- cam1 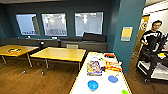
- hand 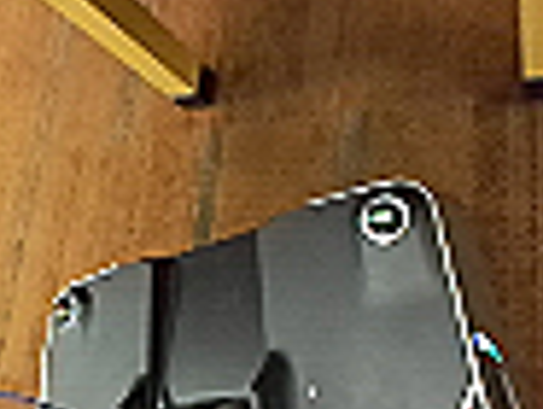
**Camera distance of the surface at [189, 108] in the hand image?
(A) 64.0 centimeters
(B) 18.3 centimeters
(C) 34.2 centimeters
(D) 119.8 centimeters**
D

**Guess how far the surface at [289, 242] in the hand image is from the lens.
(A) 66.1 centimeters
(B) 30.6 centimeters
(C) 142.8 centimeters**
A

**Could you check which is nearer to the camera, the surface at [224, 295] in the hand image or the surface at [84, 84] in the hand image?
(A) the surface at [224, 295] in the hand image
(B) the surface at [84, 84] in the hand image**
A

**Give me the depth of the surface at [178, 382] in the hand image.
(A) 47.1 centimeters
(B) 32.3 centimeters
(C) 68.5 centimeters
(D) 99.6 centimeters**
C

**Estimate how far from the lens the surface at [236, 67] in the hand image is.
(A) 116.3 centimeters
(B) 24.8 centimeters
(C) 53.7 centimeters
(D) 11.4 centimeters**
A

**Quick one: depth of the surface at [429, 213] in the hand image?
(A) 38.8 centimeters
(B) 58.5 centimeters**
B

